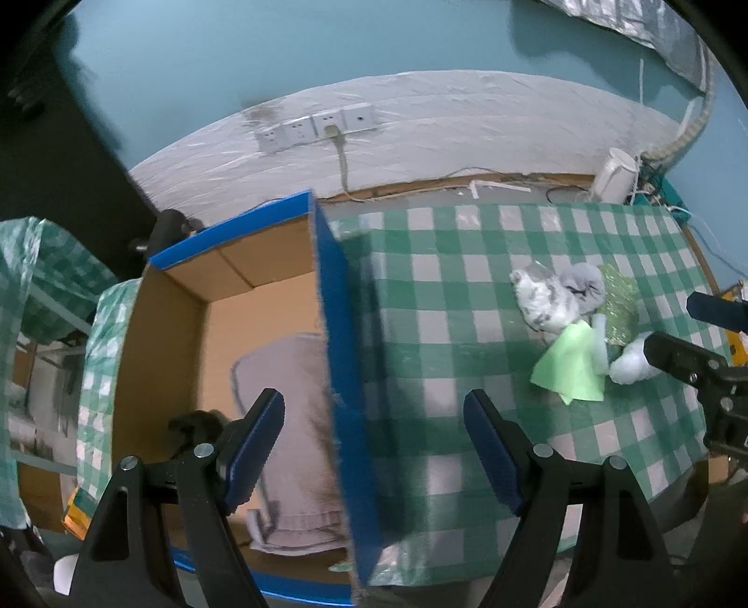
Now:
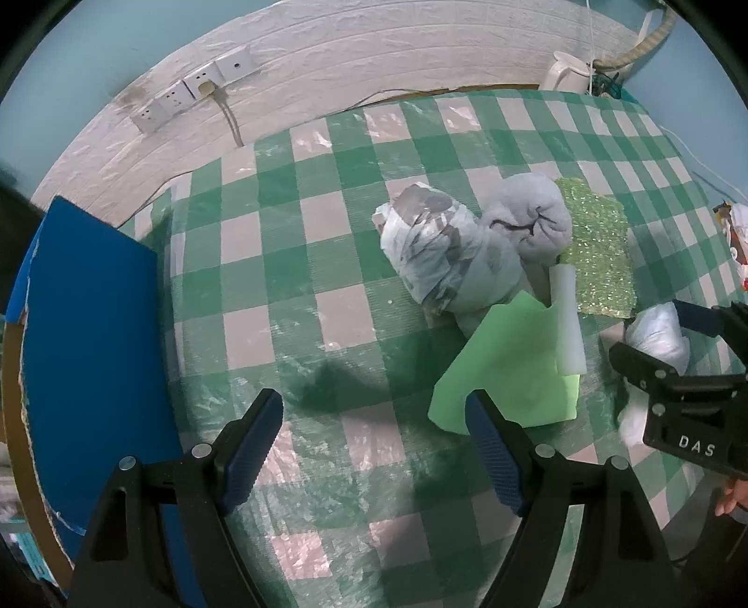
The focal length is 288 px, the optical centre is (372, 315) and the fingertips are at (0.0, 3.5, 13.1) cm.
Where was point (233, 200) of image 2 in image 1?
[418, 242]
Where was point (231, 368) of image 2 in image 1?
[422, 342]
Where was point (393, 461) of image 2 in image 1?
[508, 408]
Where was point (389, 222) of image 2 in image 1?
[522, 278]
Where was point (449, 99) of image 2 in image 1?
[546, 208]
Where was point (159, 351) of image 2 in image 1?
[354, 324]
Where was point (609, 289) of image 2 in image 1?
[623, 331]
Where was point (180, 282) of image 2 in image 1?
[385, 283]
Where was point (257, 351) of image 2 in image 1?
[439, 335]
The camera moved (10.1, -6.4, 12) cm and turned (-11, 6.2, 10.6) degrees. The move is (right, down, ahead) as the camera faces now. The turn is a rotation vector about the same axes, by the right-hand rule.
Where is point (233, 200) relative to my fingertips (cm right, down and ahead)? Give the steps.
Same point in image 1: (418, 242)
Lens distortion: too large to triangulate
Depth: about 18.3 cm
Right of the camera: about -10.3 cm
Down from the camera: about -8.5 cm
Offset = (right, down, depth) - fingertips = (-10.3, -8.5, 18.3) - (0.0, 3.5, 13.1) = (-10.3, -12.0, 5.2) cm
Between the fingers? no
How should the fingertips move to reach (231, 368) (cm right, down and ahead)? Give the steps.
Same point in image 1: (422, 342)
Lens distortion: too large to triangulate
Depth: about 15.5 cm
Right of the camera: about -8.4 cm
Down from the camera: about 3.2 cm
Offset = (right, down, depth) - fingertips = (-8.4, 3.2, 15.5) - (0.0, 3.5, 13.1) = (-8.4, -0.3, 2.4) cm
Between the fingers? no
